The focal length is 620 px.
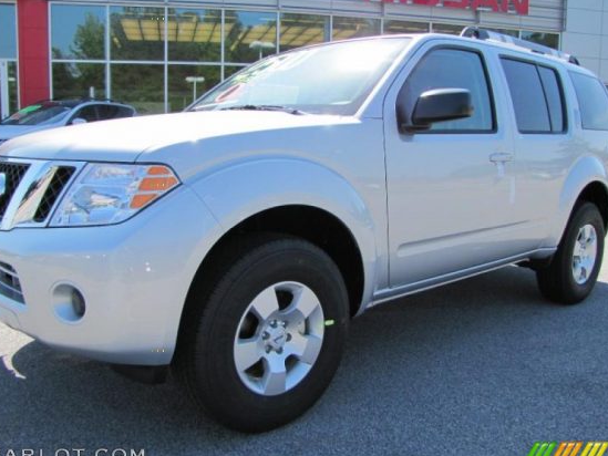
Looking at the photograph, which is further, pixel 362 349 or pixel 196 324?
pixel 362 349

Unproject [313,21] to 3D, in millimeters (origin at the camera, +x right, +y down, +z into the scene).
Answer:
(272, -5702, 17080)

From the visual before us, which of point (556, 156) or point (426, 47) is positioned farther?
point (556, 156)

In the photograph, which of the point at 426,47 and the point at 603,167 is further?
the point at 603,167

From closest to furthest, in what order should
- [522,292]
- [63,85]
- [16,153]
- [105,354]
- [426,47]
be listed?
[105,354], [16,153], [426,47], [522,292], [63,85]

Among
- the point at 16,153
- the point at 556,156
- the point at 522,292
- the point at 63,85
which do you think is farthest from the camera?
the point at 63,85

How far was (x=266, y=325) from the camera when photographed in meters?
2.58

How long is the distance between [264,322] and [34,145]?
4.12 feet

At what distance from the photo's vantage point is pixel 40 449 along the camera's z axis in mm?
2491

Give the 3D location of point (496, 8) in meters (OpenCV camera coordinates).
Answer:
(5.78, -6.60, 18.74)

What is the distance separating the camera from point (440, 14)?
60.0 ft

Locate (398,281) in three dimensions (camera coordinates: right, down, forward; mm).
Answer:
(490, 280, 3238)

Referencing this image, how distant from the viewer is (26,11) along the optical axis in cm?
1497

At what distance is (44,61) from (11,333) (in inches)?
528

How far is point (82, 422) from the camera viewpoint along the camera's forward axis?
2.73 meters

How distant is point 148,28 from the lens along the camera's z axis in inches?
624

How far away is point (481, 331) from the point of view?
4.15 metres

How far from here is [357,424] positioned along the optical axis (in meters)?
2.78

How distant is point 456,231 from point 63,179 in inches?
82.6

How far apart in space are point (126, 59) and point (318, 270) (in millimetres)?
14622

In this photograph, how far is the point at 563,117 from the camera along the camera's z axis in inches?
177

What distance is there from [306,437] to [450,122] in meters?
1.91

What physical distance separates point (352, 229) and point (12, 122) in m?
10.5
